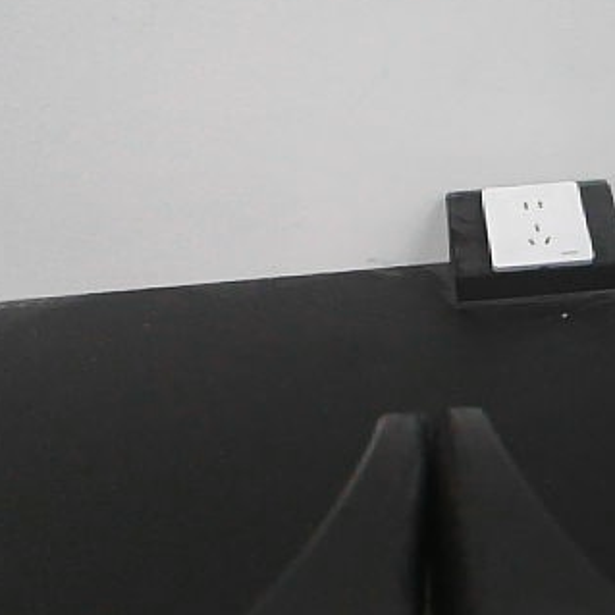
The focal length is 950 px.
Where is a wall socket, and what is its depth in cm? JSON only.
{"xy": [534, 220], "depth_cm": 80.9}
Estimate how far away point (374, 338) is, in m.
0.74
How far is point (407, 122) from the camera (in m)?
0.82
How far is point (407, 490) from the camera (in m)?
0.09
